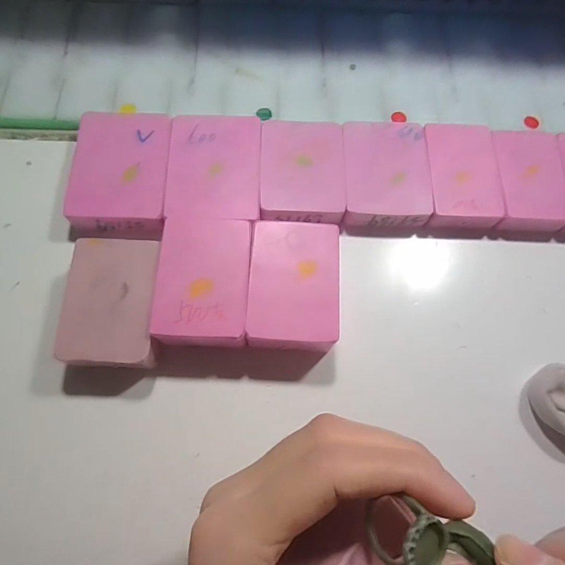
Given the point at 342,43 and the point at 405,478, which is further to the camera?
the point at 342,43

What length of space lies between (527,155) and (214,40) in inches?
9.34

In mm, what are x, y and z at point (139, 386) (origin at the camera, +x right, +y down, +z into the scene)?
(-81, 58, 230)

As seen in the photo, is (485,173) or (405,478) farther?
(485,173)

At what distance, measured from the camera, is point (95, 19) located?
311 mm

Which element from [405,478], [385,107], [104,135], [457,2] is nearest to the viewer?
[405,478]

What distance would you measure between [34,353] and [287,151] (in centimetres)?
19.5

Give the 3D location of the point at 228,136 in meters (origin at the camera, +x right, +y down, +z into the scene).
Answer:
(-0.035, -0.095, 0.264)

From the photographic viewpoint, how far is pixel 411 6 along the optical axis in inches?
13.19

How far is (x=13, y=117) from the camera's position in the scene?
28.1cm

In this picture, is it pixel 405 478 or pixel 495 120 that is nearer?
pixel 405 478

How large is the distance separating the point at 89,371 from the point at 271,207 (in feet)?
0.468

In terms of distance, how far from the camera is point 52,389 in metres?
0.228

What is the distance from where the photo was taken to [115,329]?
212mm

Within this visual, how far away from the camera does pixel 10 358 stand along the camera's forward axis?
0.232 meters

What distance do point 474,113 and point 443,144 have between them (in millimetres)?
50

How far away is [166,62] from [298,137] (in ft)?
0.391

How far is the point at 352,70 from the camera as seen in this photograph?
0.989ft

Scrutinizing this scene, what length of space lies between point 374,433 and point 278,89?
0.818 ft

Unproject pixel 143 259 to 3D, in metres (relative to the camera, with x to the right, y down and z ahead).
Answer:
(-0.077, -0.013, 0.225)

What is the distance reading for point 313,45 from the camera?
1.013 ft

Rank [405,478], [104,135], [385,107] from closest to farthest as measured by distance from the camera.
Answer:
[405,478], [104,135], [385,107]

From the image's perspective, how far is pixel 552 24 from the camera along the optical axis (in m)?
0.325
